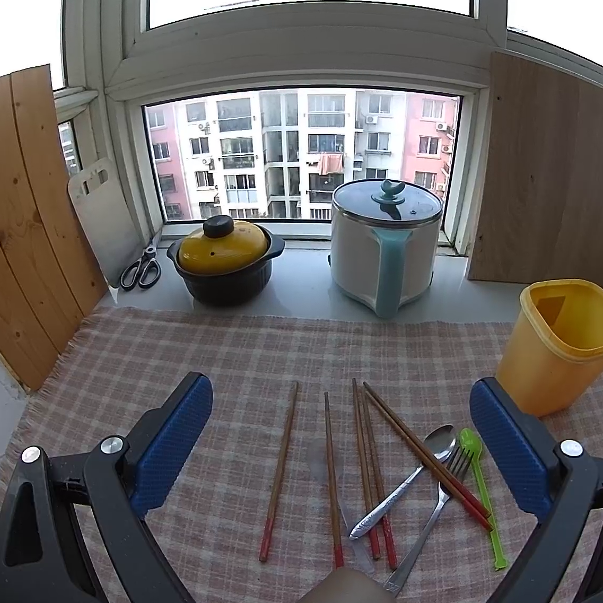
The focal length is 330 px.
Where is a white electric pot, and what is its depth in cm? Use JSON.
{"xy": [385, 225], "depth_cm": 41.4}
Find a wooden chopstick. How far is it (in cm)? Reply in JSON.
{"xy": [459, 491], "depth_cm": 26.7}
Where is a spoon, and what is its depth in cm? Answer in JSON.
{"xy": [441, 441], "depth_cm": 31.5}
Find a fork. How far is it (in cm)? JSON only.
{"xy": [459, 462], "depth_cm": 29.7}
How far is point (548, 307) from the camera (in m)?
0.349
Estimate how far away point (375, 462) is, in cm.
30.3
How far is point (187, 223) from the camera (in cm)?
68.3
